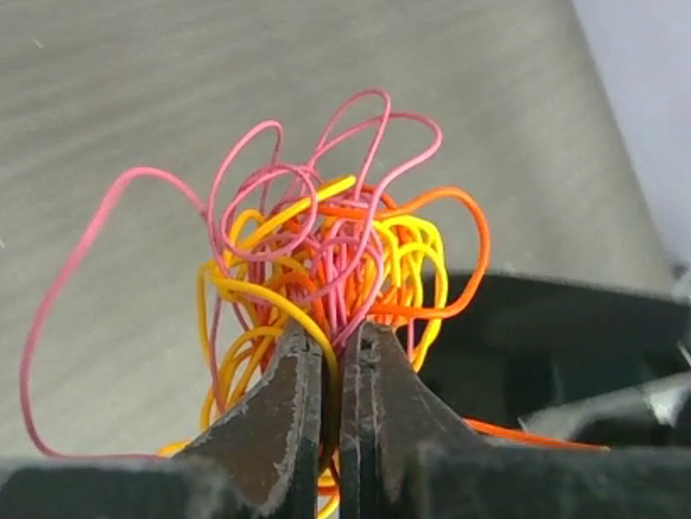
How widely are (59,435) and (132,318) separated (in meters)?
0.071

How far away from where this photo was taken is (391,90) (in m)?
0.572

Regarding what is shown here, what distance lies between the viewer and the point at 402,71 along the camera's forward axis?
1.918 feet

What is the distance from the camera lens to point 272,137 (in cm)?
49.0

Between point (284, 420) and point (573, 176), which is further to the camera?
point (573, 176)

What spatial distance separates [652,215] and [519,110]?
298 mm

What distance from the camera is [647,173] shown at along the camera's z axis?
83.6 centimetres

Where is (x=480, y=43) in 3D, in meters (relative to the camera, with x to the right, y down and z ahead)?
(0.123, -0.198, 0.659)

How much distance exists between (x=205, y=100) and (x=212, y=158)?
37 mm

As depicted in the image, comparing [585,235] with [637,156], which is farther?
[637,156]

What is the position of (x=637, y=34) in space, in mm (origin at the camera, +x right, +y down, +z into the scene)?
(324, -250, 795)

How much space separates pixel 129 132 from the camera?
16.63 inches

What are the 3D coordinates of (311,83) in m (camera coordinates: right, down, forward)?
(-0.024, -0.126, 0.519)

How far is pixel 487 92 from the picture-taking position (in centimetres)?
65.4

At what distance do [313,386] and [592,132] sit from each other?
731 mm

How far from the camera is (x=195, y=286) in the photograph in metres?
0.438

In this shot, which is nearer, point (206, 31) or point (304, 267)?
point (304, 267)

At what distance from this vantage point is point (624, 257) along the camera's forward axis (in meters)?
0.772

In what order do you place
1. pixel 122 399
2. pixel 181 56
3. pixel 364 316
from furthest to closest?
pixel 181 56
pixel 122 399
pixel 364 316

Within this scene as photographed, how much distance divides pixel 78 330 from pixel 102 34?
0.170 m

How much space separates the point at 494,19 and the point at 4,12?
44.5cm

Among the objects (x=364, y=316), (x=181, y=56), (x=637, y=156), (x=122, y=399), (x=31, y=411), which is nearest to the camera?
(x=364, y=316)

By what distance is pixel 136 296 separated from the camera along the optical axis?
41.3cm
